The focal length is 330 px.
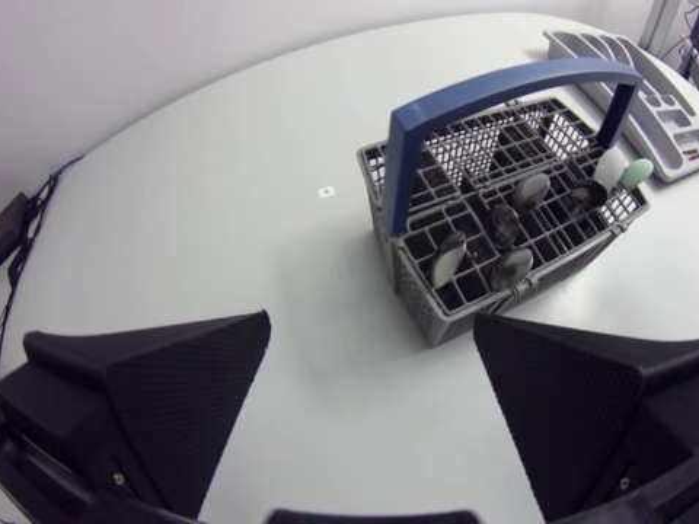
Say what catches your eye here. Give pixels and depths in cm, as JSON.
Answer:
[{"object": "basket", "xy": [503, 226], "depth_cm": 19.4}]

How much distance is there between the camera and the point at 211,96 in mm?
519

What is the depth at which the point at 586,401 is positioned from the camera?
4.8 centimetres

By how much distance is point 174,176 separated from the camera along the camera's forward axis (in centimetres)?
44.0

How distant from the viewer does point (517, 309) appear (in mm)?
294

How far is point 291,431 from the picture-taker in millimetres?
277

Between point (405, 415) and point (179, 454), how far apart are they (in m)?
0.250

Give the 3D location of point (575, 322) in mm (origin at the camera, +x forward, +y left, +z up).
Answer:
(276, -229, -67)

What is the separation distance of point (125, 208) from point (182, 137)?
6.03 inches

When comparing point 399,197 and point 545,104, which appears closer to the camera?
point 399,197

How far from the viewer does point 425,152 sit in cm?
23.6

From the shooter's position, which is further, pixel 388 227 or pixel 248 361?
pixel 388 227

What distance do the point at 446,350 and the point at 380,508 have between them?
16.4 centimetres

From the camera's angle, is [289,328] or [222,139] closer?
[289,328]

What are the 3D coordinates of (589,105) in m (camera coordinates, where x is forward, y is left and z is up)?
(0.399, -0.400, 0.257)

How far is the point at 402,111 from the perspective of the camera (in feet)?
0.454

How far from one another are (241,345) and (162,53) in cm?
63.1

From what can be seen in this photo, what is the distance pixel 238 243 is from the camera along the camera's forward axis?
1.220ft
